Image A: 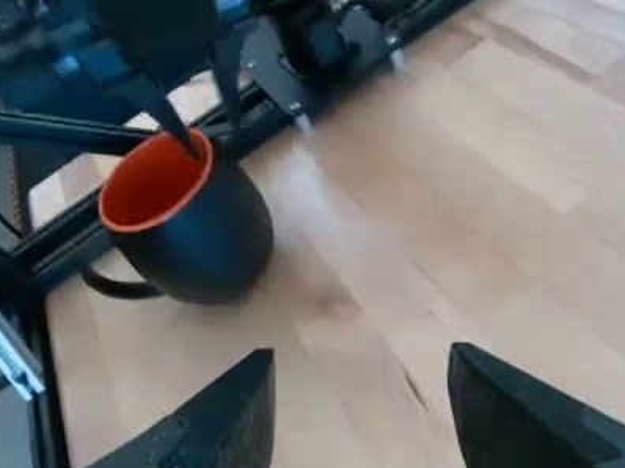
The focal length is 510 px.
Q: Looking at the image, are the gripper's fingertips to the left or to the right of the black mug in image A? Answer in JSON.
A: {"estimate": "right"}
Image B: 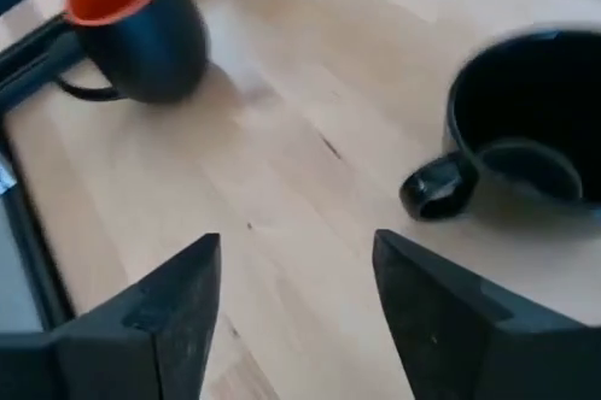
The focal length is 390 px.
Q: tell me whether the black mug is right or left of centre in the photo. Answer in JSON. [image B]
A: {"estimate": "right"}
